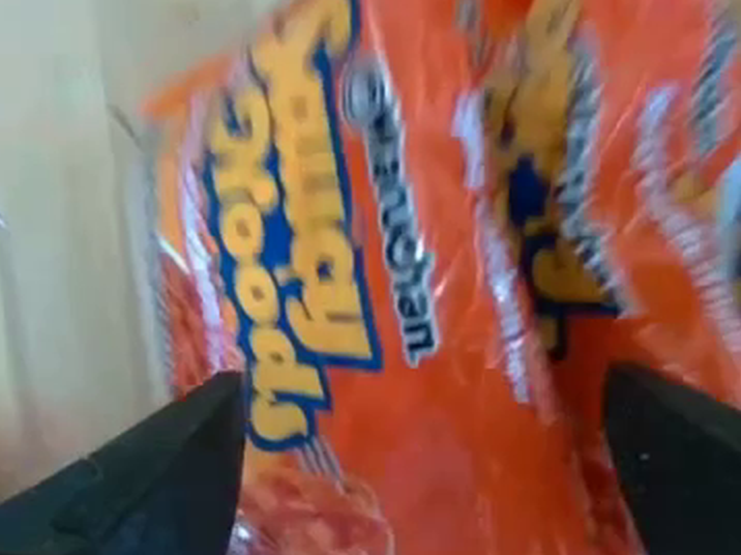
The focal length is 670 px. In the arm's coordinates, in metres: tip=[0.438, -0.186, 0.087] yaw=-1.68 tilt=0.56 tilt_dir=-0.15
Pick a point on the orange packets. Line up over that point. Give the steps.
Orange packets: at (394, 315)
Where the gripper would land: (414, 408)
Offset right in the picture ≈ -0.004 m
Offset up in the picture ≈ 0.015 m
Picture right, in the arm's axes = (cos(yaw), sin(yaw)) = (cos(-1.68), sin(-1.68)) = (-0.109, -0.994)
Picture up, in the arm's axes = (-sin(yaw), cos(yaw)) = (0.994, -0.109)
Move = offset right × picture right + offset up × picture up = -0.004 × (-0.109, -0.994) + 0.015 × (0.994, -0.109) = (0.015, 0.002) m
Target = tip + move = (0.438, -0.186) + (0.015, 0.002) = (0.453, -0.184) m
Distance to move = √(0.015² + 0.002²) = 0.015 m
Lined up already (within 0.02 m)? 0.015 < 0.02, so yes
